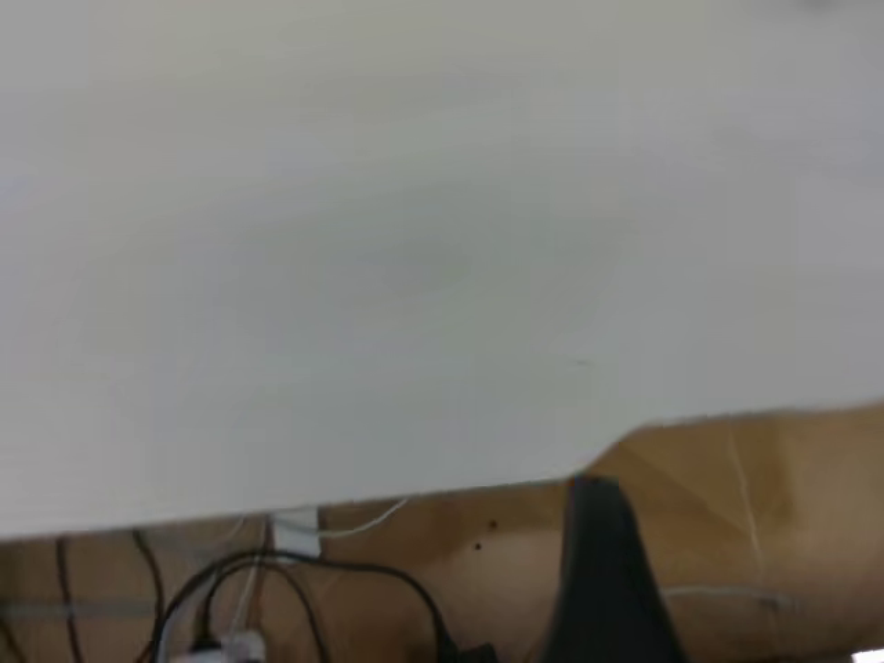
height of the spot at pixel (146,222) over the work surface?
About 0 mm.
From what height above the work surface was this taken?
About 452 mm.
